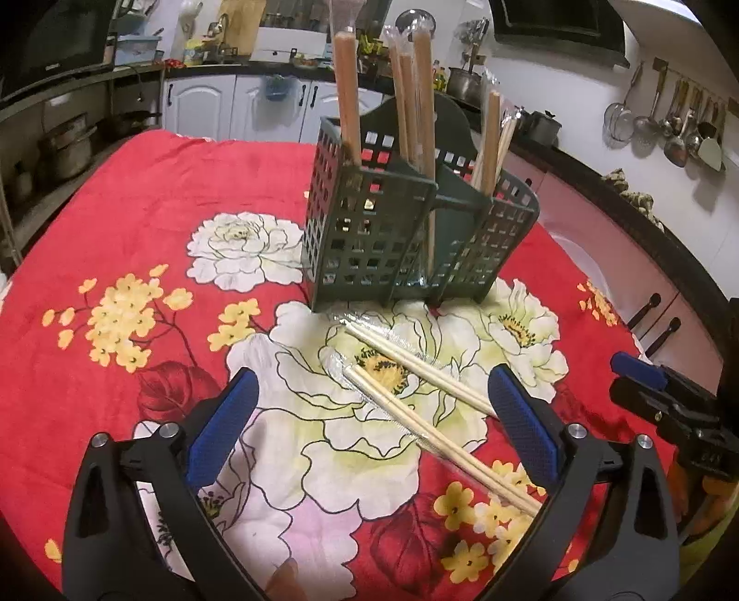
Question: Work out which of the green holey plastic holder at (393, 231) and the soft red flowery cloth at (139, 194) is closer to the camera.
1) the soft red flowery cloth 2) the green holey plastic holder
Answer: 2) the green holey plastic holder

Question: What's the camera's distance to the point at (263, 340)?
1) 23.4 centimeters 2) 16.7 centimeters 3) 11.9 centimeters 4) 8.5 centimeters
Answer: 2) 16.7 centimeters

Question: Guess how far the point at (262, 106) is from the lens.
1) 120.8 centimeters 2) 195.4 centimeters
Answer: 1) 120.8 centimeters

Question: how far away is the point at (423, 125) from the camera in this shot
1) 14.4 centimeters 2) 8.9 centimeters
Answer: 1) 14.4 centimeters

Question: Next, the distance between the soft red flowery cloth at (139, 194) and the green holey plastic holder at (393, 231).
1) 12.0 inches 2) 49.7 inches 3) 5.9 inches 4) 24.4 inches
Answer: 1) 12.0 inches

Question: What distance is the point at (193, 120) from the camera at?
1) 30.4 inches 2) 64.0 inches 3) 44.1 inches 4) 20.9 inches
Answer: 3) 44.1 inches

